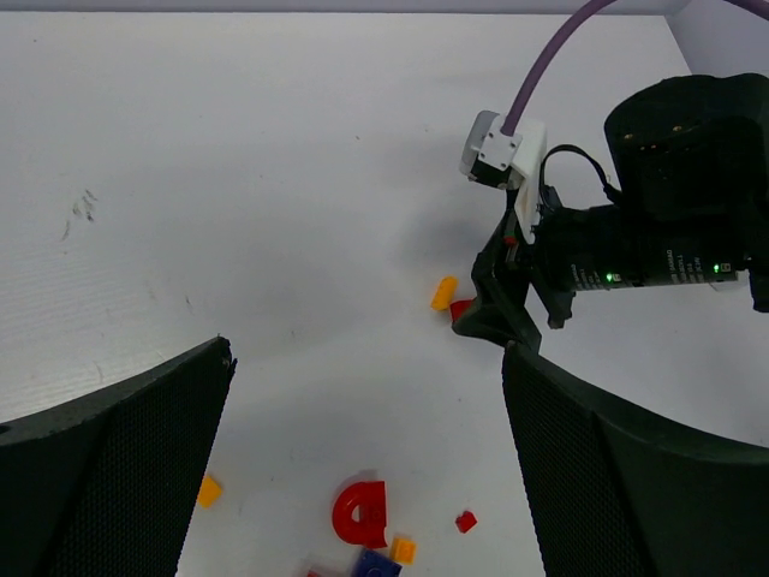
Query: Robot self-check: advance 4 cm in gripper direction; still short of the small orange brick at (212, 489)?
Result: No.
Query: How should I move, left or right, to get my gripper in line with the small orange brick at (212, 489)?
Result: The small orange brick at (212, 489) is positioned to the gripper's left.
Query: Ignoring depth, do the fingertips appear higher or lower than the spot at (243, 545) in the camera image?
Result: The fingertips are higher in the camera image.
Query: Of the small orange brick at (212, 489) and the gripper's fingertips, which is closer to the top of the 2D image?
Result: The gripper's fingertips are nearer the top of the 2D image than the small orange brick at (212, 489).
